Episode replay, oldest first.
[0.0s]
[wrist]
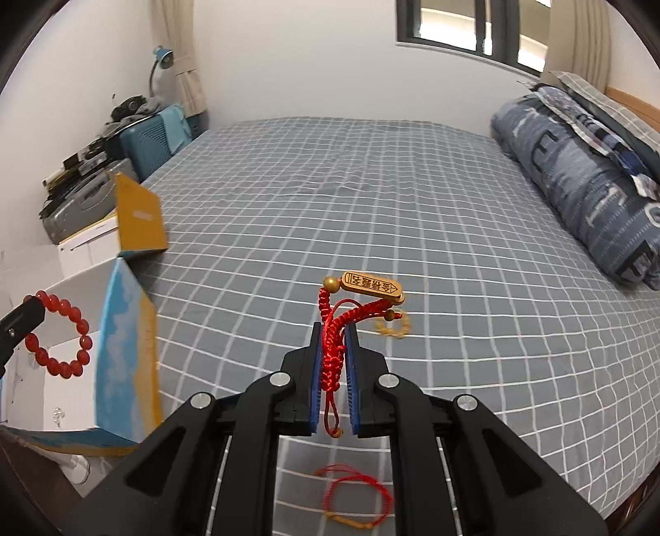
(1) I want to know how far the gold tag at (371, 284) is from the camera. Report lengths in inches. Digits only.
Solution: 4.6
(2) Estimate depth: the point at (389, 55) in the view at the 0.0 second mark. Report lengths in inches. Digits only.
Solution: 30.0
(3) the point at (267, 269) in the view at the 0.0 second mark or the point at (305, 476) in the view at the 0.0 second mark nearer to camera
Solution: point at (305, 476) in the view at the 0.0 second mark
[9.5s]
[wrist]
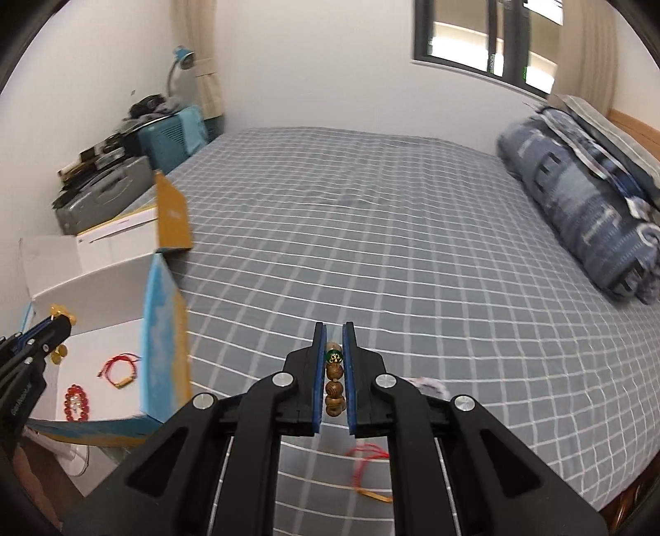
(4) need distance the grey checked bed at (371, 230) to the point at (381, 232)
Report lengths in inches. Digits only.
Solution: 0.9
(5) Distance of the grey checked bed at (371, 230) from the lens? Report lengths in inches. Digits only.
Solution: 22.2
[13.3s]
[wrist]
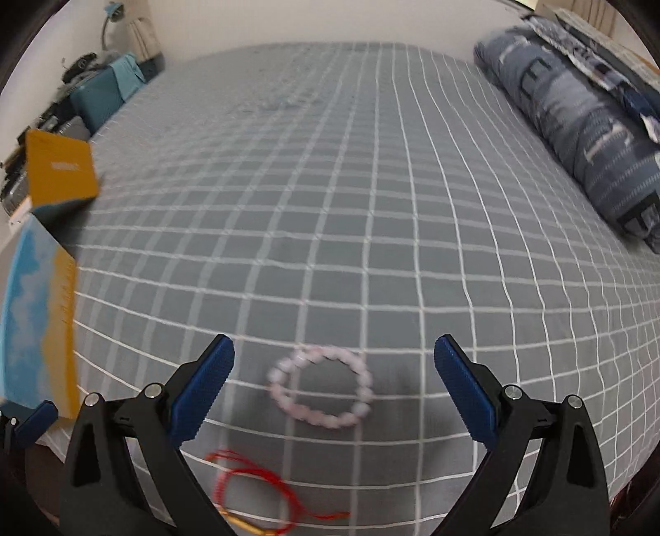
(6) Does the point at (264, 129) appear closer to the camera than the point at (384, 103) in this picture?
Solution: Yes.
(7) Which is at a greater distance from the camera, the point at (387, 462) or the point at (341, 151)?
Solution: point at (341, 151)
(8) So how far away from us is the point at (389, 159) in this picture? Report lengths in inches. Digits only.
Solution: 13.3
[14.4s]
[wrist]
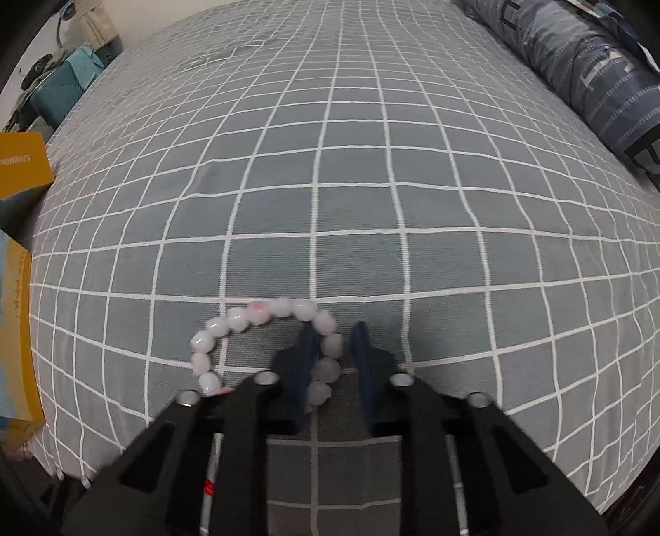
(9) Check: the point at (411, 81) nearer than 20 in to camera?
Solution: Yes.
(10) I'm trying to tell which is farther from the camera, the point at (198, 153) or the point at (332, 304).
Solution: point at (198, 153)
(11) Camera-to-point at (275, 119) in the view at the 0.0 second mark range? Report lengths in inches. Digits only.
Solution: 39.7
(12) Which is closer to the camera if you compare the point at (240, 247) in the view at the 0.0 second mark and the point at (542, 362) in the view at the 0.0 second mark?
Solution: point at (542, 362) in the view at the 0.0 second mark
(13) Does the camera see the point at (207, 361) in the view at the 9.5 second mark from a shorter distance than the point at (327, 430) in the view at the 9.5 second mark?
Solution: No.
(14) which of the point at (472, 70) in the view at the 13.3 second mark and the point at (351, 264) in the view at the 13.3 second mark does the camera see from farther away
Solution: point at (472, 70) in the view at the 13.3 second mark
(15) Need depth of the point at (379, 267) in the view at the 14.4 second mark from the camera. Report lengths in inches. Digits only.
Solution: 5.2
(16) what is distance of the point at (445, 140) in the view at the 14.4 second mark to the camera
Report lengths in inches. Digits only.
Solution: 6.9
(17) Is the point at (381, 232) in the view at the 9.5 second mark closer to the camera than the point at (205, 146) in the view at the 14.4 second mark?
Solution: No.
